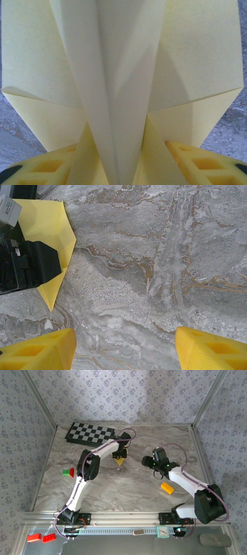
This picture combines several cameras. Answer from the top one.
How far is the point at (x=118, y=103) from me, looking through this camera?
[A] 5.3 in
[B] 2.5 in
[B]
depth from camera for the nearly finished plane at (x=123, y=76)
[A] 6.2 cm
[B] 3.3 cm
[A]
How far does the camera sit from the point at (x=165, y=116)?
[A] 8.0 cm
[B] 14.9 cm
[A]
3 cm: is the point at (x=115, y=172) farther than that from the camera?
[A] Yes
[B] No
[A]
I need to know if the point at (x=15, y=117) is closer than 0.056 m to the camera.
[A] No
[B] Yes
[A]
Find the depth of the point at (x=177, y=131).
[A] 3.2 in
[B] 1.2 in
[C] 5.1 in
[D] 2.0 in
[A]
